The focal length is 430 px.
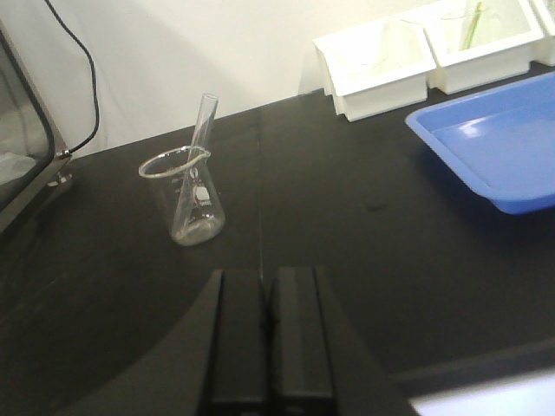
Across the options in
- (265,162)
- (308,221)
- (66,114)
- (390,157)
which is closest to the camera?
(308,221)

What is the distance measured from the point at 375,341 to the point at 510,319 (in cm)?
9.4

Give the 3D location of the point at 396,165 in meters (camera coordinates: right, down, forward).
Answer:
(0.156, -0.030, 0.541)

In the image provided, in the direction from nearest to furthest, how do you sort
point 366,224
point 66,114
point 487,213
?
point 487,213, point 366,224, point 66,114

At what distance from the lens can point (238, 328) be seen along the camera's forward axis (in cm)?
9.2

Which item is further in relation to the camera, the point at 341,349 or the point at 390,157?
the point at 390,157

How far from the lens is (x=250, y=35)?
3.000 feet

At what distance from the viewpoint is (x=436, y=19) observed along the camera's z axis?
0.835m

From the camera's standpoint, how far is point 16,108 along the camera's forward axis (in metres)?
0.804

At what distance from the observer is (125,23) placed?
2.946ft

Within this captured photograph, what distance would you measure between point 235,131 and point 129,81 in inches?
11.74

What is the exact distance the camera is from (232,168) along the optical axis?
67.5 cm

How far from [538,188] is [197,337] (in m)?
0.372

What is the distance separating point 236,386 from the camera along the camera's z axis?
76 mm

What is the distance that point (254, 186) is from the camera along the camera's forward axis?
59.9cm

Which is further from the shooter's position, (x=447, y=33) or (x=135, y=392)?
(x=447, y=33)

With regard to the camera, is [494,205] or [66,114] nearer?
[494,205]

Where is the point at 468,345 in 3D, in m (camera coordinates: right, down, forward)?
(0.133, 0.107, 0.296)

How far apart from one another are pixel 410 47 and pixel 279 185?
1.115 feet

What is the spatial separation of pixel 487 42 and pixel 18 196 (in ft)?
2.707

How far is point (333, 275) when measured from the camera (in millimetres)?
394

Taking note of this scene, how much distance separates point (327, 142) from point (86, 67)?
0.588 meters

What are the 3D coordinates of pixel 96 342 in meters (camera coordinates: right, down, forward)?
(-0.165, 0.144, 0.404)
